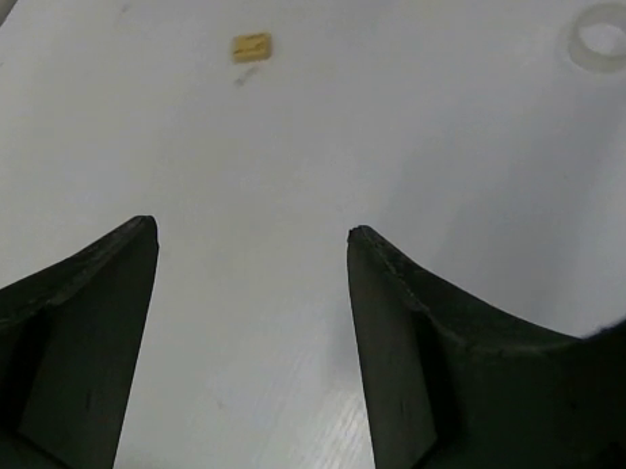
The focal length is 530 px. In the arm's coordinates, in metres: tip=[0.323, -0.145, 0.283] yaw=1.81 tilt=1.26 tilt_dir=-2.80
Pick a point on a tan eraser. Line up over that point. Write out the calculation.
Tan eraser: pixel (251, 48)
Spot straight below the gripper: (372, 324)
Gap right in the image ≈ -0.093 m
Gap up in the image ≈ 0.242 m
Image right, in the arm's axes = (cos(yaw), sin(yaw)) = (cos(1.81), sin(1.81)) = (-0.237, 0.972)
Image up, in the arm's axes = (-sin(yaw), cos(yaw)) = (-0.972, -0.237)
Move = gap right · image right + gap up · image up = -0.093 · (-0.237, 0.972) + 0.242 · (-0.972, -0.237) = (-0.213, -0.148) m
Goal = tip + move = (0.323, -0.145) + (-0.213, -0.148) = (0.110, -0.293) m
Distance to move = √((-0.213)² + (-0.148)²) = 0.259 m
Lined up before the move (within 0.02 m)? 0.259 ≥ 0.02, so no
